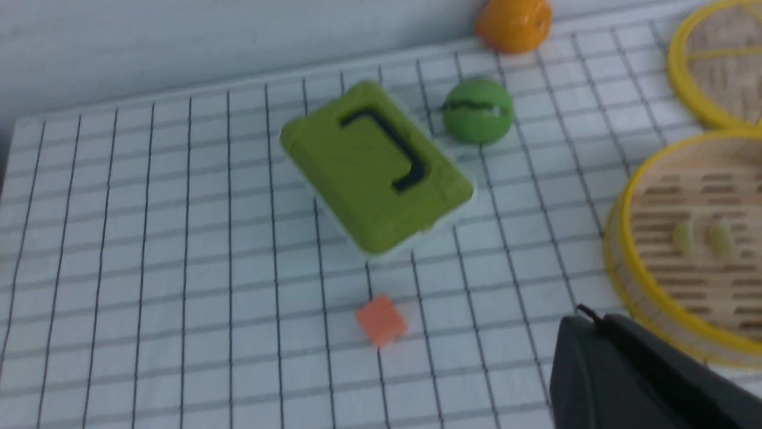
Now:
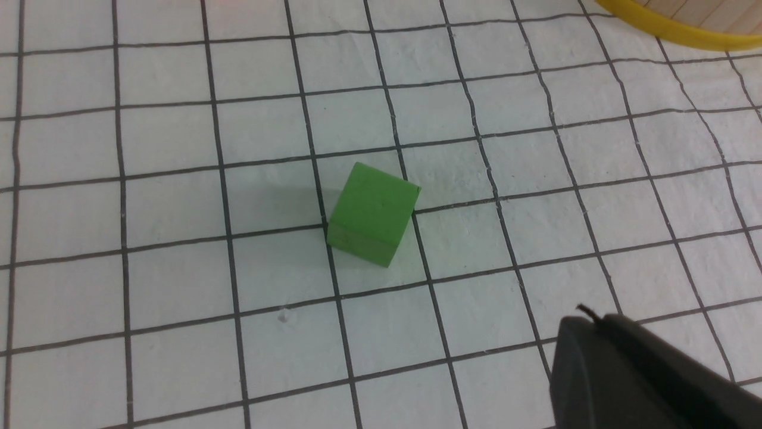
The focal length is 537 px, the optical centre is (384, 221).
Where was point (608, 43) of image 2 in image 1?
hidden
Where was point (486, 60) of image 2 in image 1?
hidden
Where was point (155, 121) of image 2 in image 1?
out of view
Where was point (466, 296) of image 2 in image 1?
out of view
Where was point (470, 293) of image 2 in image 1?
out of view
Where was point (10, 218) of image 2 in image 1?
out of view
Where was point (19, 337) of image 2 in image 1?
out of view
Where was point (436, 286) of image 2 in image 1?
out of view
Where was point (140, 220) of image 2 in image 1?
out of view
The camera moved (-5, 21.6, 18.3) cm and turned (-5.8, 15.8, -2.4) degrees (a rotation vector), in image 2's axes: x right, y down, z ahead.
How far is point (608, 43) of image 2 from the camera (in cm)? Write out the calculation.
In image 1: hidden, so can't triangulate
Depth ≈ 35.4 cm
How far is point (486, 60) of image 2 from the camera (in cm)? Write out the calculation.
In image 1: hidden, so can't triangulate
Depth ≈ 33.5 cm
